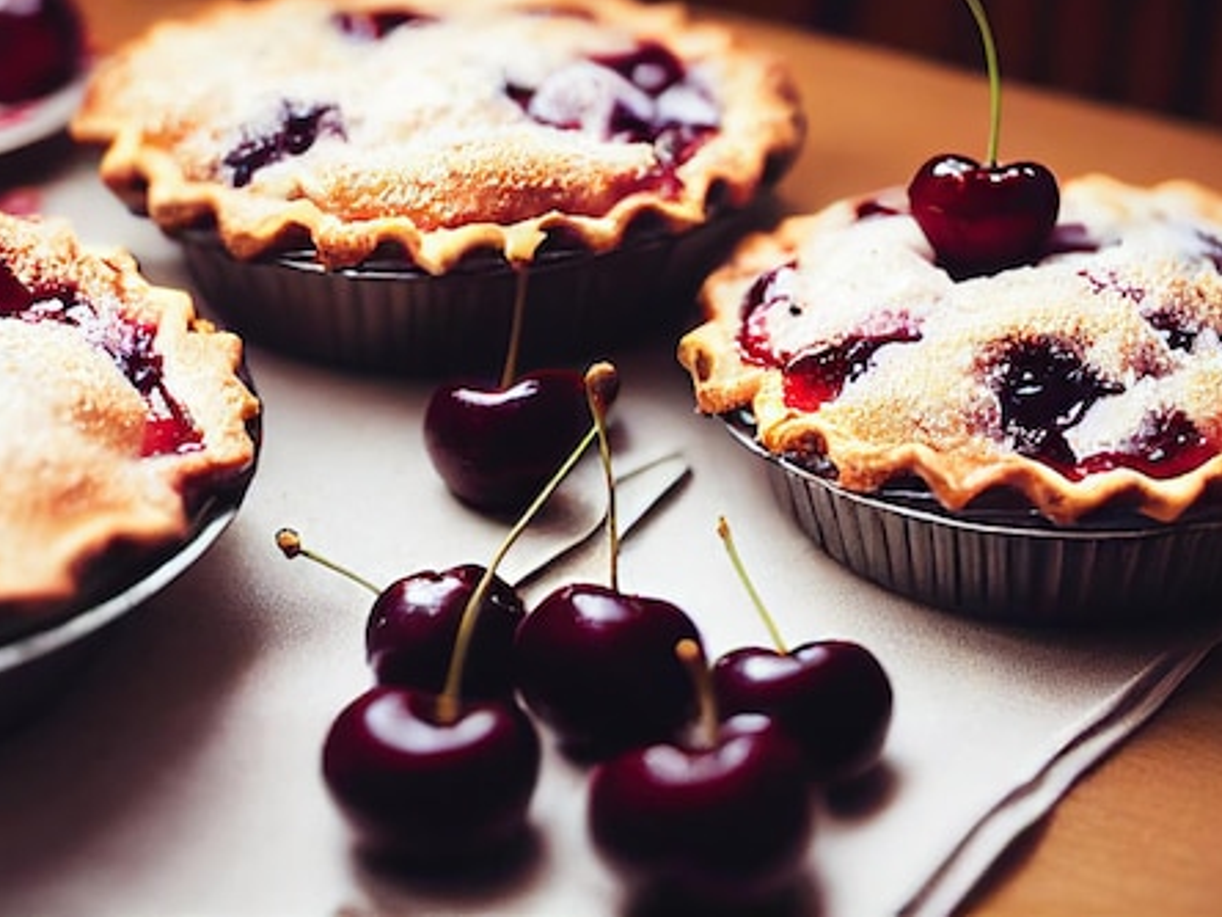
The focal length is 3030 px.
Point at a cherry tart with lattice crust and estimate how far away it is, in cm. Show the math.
Pixel: (436, 119)
Edge pixels: (78, 125), (799, 114)
Size in pixels = sqrt((799 - 78)**2 + (125 - 114)**2) = 721 px
Physical size ~ 13.5 cm
Distance = focal length * physical size / size in pixels = 3030 * 13.5 / 721 = 56.7 cm
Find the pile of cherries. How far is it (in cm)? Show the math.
Pixel: (604, 711)
Edge pixels: (361, 695), (879, 761)
Size in pixels = sqrt((879 - 361)**2 + (761 - 695)**2) = 522 px
Physical size ~ 7.4 cm
Distance = focal length * physical size / size in pixels = 3030 * 7.4 / 522 = 43.0 cm
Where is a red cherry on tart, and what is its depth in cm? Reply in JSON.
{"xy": [981, 191], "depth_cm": 50.8}
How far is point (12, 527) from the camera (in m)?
0.45
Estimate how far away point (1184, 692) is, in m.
0.47
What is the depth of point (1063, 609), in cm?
47.8
